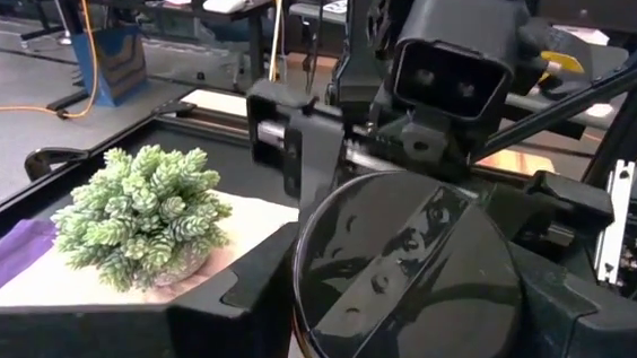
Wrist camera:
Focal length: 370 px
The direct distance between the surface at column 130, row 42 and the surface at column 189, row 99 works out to 8.2ft.
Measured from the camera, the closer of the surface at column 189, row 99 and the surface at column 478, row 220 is the surface at column 478, row 220.
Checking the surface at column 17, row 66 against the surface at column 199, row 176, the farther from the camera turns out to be the surface at column 17, row 66.
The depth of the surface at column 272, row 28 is 7.5ft.
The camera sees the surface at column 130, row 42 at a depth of 9.3ft.
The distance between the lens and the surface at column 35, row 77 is 10.5ft.
